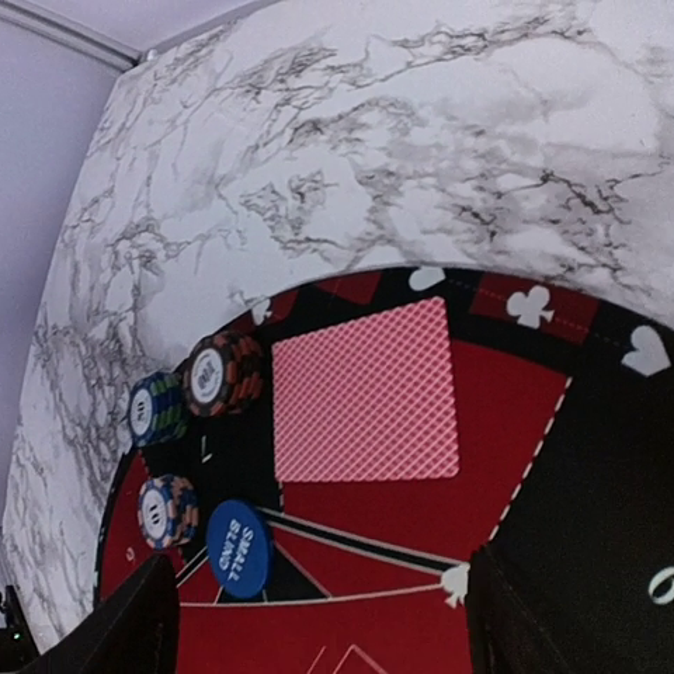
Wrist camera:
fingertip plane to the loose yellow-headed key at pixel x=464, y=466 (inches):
Can't see any loose yellow-headed key.
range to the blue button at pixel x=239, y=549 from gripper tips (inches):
5.3
